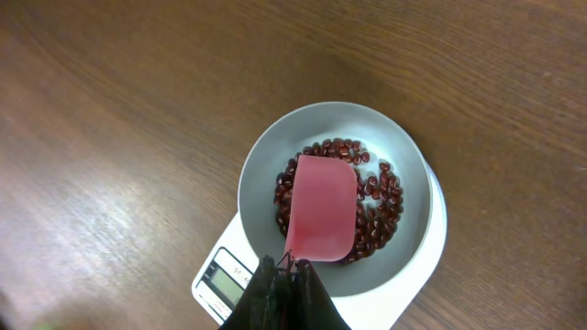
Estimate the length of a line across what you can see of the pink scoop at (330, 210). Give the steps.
Actual size ~ 2.4 cm
Edge pixels: (292, 206), (355, 213)
Apparent size = sqrt((355 - 292)**2 + (213 - 206)**2) = 63 px
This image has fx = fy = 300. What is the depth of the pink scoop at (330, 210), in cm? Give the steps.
Depth = focal length * actual size / apparent size = 300 * 2.4 / 63 = 11.4 cm
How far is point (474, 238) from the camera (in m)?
0.23
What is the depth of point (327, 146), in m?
0.23
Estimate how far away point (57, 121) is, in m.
0.39
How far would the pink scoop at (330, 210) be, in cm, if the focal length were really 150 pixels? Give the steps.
Depth = focal length * actual size / apparent size = 150 * 2.4 / 63 = 5.7 cm
